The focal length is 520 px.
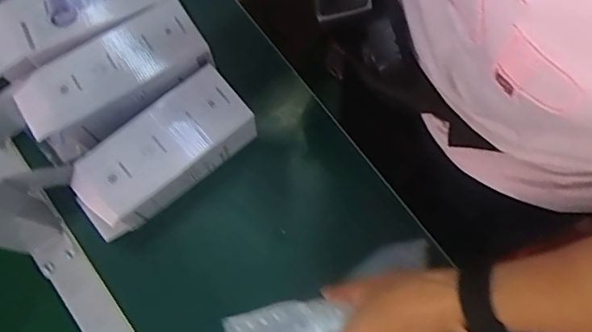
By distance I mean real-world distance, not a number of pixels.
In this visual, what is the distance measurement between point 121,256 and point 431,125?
35.6cm

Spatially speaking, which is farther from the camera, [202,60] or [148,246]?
[148,246]

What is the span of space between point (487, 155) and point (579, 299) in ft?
0.42

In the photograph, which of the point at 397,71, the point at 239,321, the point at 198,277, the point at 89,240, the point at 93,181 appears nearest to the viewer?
the point at 397,71

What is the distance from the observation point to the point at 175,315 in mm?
609

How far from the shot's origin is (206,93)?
0.52 metres

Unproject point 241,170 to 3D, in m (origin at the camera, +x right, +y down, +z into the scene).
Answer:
(-0.062, 0.005, 0.594)

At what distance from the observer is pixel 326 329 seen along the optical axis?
0.45 metres

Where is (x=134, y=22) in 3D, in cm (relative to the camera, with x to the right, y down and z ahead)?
(-16.4, -14.6, 53.1)

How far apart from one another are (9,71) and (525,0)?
0.50 meters

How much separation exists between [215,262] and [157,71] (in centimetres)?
23.3

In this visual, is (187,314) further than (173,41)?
Yes

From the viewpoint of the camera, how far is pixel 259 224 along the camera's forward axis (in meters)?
0.62

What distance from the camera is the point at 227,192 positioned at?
0.60m

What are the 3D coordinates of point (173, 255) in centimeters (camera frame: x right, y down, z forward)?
(-13.9, 10.3, 59.5)

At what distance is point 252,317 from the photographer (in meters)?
0.45

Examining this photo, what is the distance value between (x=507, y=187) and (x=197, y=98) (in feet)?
0.97

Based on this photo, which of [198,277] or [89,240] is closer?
[89,240]

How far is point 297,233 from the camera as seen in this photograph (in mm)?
638

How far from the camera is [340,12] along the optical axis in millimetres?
415

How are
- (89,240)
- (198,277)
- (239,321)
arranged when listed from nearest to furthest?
(239,321)
(89,240)
(198,277)

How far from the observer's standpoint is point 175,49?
52.7 centimetres

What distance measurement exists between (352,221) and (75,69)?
356 mm
